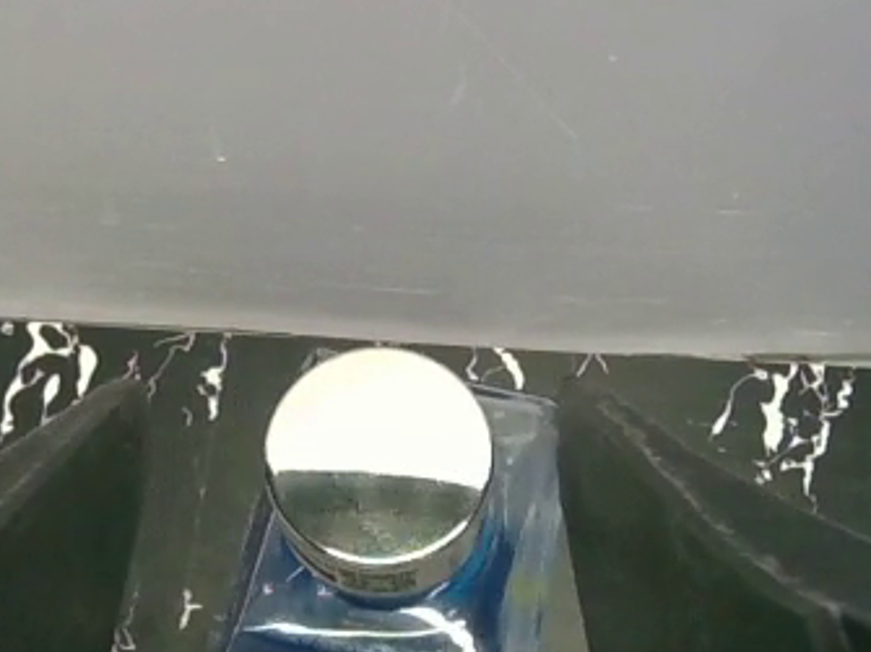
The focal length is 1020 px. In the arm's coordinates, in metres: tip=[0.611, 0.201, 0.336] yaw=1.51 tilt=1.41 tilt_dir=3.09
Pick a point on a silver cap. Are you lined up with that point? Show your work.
Silver cap: pixel (378, 440)
Where the gripper would land, going straight down: (350, 410)
Error right in the image: about 0.003 m
Error up in the image: about -0.005 m
Image right, in the arm's axes = (cos(yaw), sin(yaw)) = (cos(1.51), sin(1.51)) = (0.061, 0.998)
Image up, in the arm's axes = (-sin(yaw), cos(yaw)) = (-0.998, 0.061)
Move = error right * image right + error up * image up = 0.003 * (0.061, 0.998) + (-0.005) * (-0.998, 0.061) = (0.005, 0.003) m
Goal = tip + move = (0.611, 0.201) + (0.005, 0.003) = (0.616, 0.204) m
Length of the move = sqrt(0.005^2 + 0.003^2) = 0.006 m
Lined up (within 0.02 m)? 0.006 < 0.02, so yes
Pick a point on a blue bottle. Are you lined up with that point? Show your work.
Blue bottle: pixel (406, 526)
Where the gripper would land, going straight down: (350, 410)
Error right in the image: about 0.007 m
Error up in the image: about -0.018 m
Image right, in the arm's axes = (cos(yaw), sin(yaw)) = (cos(1.51), sin(1.51)) = (0.061, 0.998)
Image up, in the arm's axes = (-sin(yaw), cos(yaw)) = (-0.998, 0.061)
Move = error right * image right + error up * image up = 0.007 * (0.061, 0.998) + (-0.018) * (-0.998, 0.061) = (0.018, 0.006) m
Goal = tip + move = (0.611, 0.201) + (0.018, 0.006) = (0.629, 0.207) m
Length of the move = sqrt(0.018^2 + 0.006^2) = 0.019 m
Lined up (within 0.02 m)? 0.019 < 0.02, so yes
